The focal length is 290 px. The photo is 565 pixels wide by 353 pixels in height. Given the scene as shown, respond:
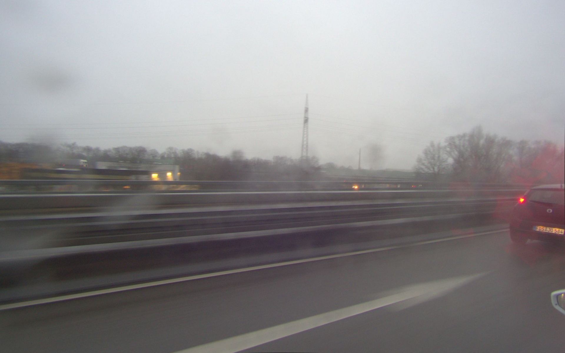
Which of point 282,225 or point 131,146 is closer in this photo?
point 282,225

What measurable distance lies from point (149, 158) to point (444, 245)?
126ft

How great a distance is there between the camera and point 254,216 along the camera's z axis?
19.2ft

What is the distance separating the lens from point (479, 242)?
624 centimetres

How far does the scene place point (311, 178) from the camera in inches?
731

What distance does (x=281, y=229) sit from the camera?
6621mm

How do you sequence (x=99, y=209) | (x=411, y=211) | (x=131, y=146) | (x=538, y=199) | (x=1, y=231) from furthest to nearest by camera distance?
(x=131, y=146) → (x=411, y=211) → (x=538, y=199) → (x=99, y=209) → (x=1, y=231)

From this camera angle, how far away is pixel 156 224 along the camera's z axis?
494 centimetres

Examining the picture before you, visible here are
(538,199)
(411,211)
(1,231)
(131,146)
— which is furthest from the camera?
(131,146)

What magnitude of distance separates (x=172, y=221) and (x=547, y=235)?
6769mm

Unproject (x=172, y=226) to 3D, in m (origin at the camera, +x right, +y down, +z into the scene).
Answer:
(-1.95, 0.80, 5.03)

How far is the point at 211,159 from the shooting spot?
4837 cm

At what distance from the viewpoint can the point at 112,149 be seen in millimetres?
38167

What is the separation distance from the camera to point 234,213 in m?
6.14

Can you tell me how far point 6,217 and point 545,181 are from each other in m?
9.26

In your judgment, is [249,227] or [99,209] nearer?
[99,209]

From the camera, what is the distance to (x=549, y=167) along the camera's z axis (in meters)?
5.38

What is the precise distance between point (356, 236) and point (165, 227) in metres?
4.22

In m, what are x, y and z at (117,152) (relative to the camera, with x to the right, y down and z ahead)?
(-22.47, -3.39, 38.99)

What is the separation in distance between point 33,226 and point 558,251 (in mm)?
8718

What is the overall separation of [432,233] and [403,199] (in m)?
1.92

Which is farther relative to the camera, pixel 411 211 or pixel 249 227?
pixel 411 211

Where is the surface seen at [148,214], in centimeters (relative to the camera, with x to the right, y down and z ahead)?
(-258, 66, 549)
